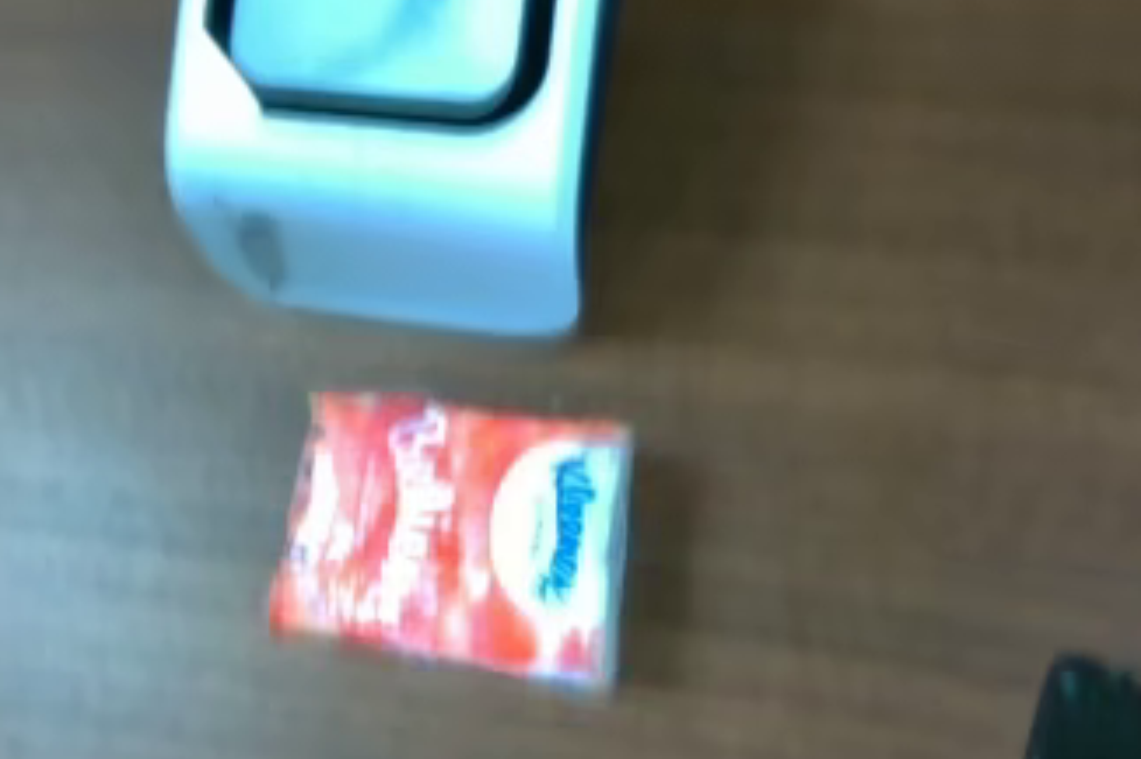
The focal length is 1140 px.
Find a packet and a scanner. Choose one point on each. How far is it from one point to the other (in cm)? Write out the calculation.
Packet: at (449, 536), depth: about 23.1 cm
Scanner: at (400, 190), depth: about 22.7 cm
Offset across the image: about 7.1 cm
Depth offset = 23.1 - 22.7 = 0.4 cm
Total distance = sqrt(offset across the image^2 + depth offset^2) = sqrt(7.1^2 + 0.4^2) = 7.1 cm
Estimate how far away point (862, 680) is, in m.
0.238
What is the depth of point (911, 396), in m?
0.256
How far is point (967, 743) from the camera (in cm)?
23.1
